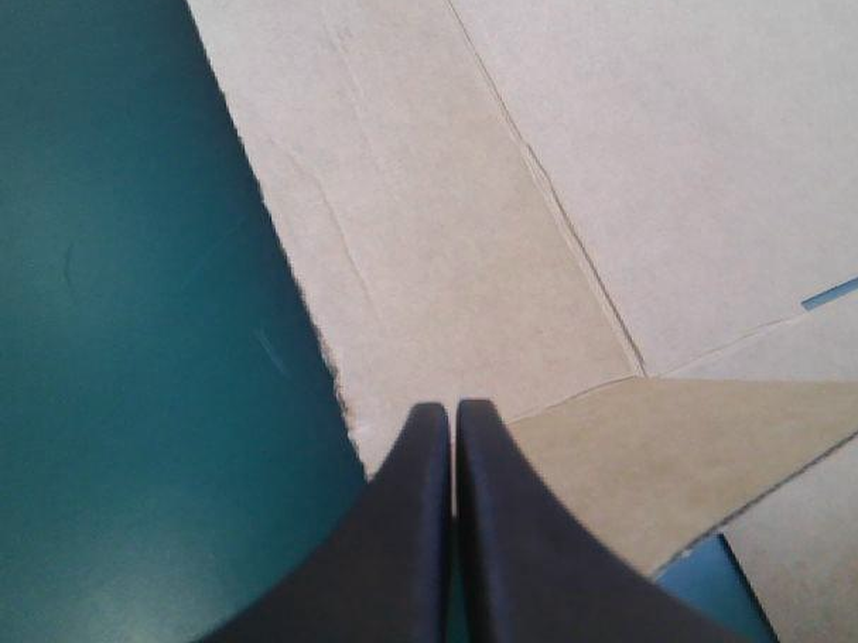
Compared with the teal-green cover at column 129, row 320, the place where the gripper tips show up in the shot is lower.
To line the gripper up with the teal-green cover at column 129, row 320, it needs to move 9.7 centimetres to the left.
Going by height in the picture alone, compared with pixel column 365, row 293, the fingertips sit lower.
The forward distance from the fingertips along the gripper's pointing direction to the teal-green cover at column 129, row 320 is 9.4 centimetres.
